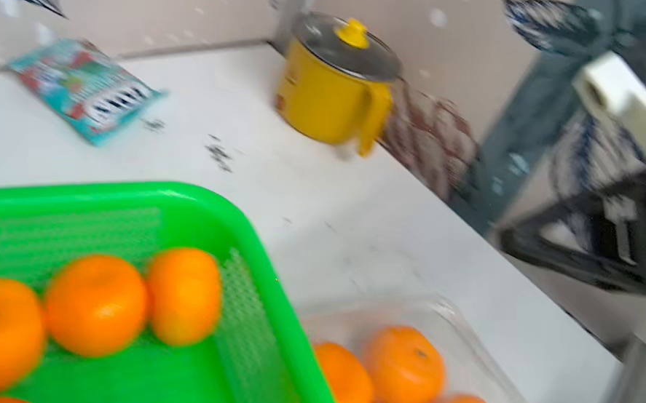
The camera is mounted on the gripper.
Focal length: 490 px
Looking at the spot at pixel (569, 383) and the spot at pixel (73, 164), what sits nearer the lens is the spot at pixel (73, 164).
By my estimate, the spot at pixel (92, 343) is 35.3 cm from the camera.
The spot at pixel (92, 343) and the spot at pixel (73, 164) sit about 24.0 cm from each other.
In this image, the depth of the spot at pixel (28, 305) is roughly 34.0 cm.
